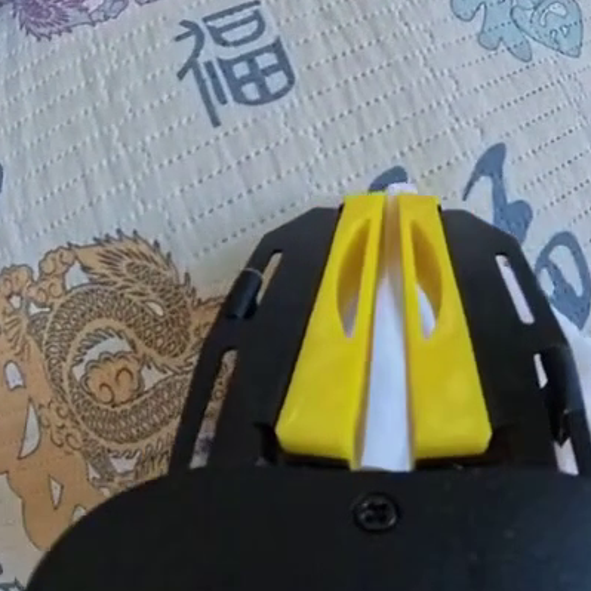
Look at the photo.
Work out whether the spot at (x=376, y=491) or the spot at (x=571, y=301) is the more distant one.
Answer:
the spot at (x=571, y=301)
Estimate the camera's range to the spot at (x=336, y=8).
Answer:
about 5.9 inches
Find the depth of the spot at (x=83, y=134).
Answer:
about 6.1 inches
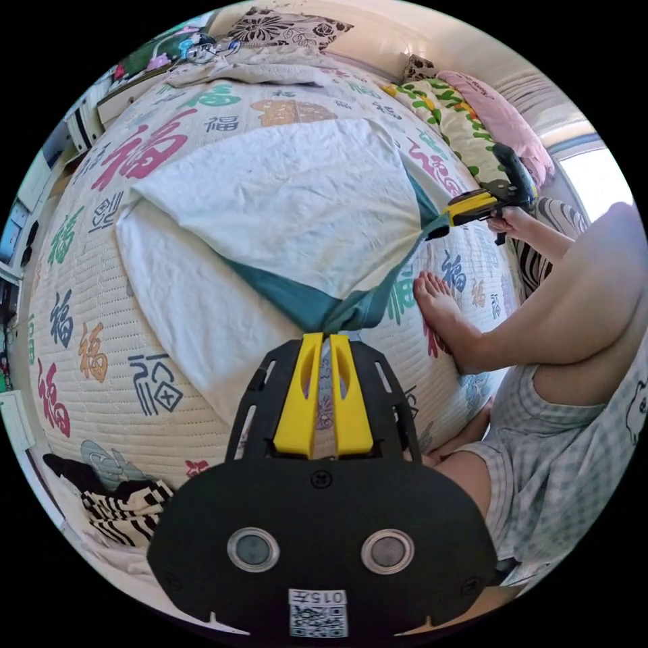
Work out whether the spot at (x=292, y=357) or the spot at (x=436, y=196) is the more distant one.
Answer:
the spot at (x=436, y=196)
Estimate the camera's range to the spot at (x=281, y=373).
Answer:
about 3.5 inches
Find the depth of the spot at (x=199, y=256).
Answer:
about 5.9 inches
